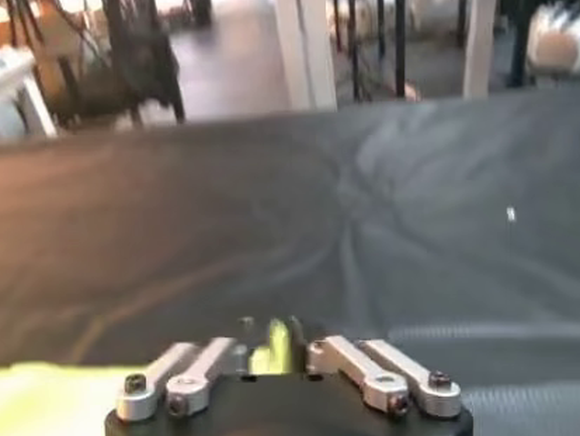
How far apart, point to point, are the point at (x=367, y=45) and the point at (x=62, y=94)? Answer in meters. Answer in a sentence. The distance from the point at (x=367, y=45) to the point at (x=62, y=94) is 2.27m.
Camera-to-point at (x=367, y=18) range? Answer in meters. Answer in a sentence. Looking through the camera, the point at (x=367, y=18) is about 3.46m away.
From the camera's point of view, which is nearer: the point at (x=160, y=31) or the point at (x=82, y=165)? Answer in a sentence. Out of the point at (x=160, y=31) and the point at (x=82, y=165), closest to the camera is the point at (x=82, y=165).
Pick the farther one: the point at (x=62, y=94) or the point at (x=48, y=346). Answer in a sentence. Out of the point at (x=62, y=94) and the point at (x=48, y=346), the one further from the camera is the point at (x=62, y=94).
